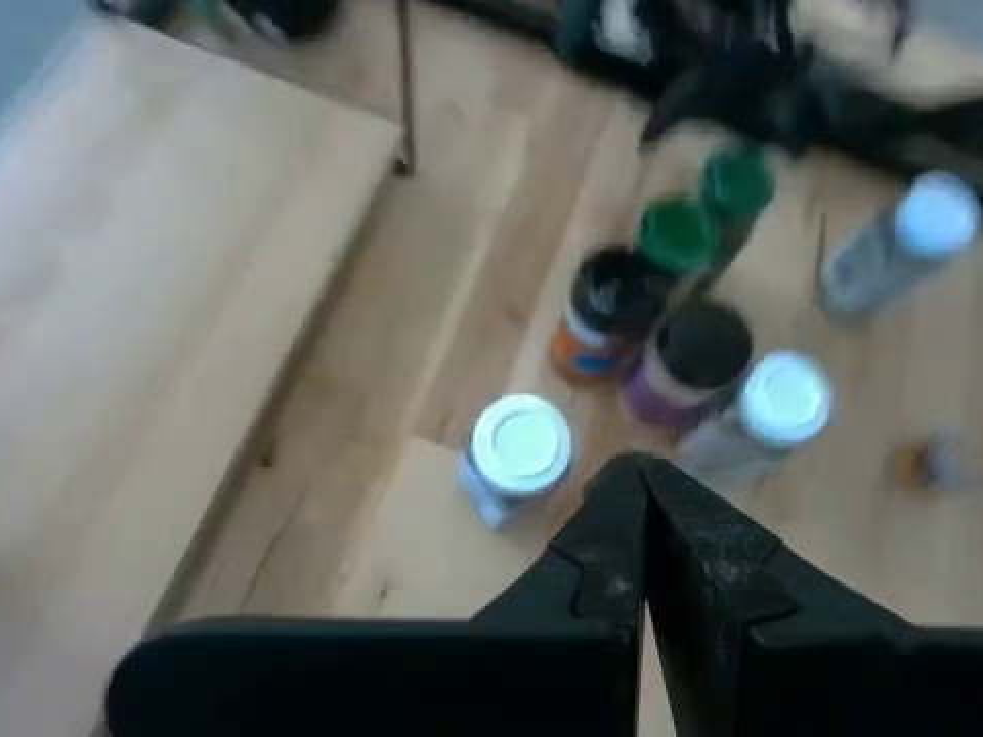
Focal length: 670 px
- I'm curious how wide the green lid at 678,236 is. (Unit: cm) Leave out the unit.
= 4
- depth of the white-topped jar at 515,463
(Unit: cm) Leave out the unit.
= 30
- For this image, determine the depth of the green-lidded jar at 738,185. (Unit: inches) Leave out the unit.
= 14
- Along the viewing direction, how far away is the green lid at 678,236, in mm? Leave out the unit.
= 352
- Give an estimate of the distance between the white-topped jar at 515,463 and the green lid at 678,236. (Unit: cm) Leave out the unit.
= 15
